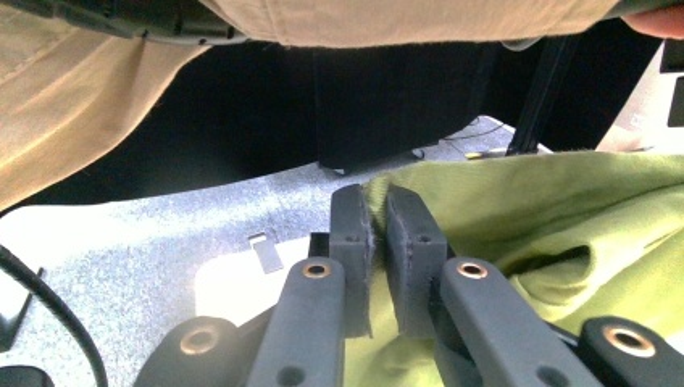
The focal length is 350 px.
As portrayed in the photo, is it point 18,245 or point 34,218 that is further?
point 34,218

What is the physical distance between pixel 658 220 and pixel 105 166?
4.481 ft

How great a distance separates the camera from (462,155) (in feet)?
5.548

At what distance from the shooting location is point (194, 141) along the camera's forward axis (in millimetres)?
1177

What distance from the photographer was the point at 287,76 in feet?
3.727

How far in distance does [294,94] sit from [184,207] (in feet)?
2.239

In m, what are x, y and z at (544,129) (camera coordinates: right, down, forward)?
(0.842, -0.266, 1.437)

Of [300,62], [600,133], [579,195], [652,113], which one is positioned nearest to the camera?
[579,195]

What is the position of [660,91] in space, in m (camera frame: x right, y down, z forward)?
(1.244, -0.401, 1.352)

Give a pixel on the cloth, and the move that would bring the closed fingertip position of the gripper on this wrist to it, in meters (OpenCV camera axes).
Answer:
(563, 210), offset (0.060, -0.003, -0.005)

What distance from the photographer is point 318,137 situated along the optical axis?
133.0cm

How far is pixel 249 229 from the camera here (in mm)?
1322

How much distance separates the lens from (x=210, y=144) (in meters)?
1.207

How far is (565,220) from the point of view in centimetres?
10.7

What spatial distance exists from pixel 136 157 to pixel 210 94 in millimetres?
336

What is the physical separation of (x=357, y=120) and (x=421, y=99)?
0.940 feet

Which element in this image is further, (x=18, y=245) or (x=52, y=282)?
(x=18, y=245)

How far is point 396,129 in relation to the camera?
1454 millimetres
